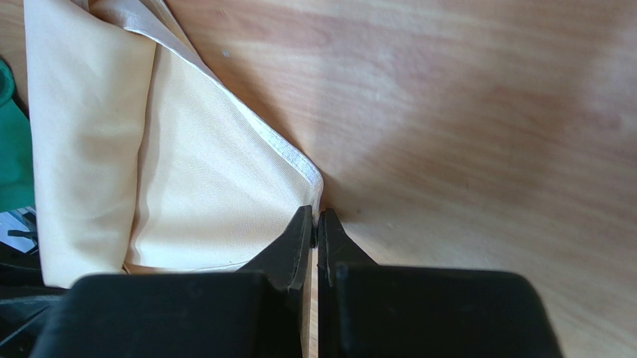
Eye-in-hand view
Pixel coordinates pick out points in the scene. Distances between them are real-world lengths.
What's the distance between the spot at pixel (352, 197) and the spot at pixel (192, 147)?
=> 8.9 centimeters
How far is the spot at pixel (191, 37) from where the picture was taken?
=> 14.7 centimeters
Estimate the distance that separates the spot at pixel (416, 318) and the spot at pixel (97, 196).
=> 21.6 centimeters
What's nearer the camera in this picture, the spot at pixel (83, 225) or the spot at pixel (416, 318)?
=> the spot at pixel (416, 318)
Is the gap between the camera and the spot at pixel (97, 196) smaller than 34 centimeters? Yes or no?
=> yes
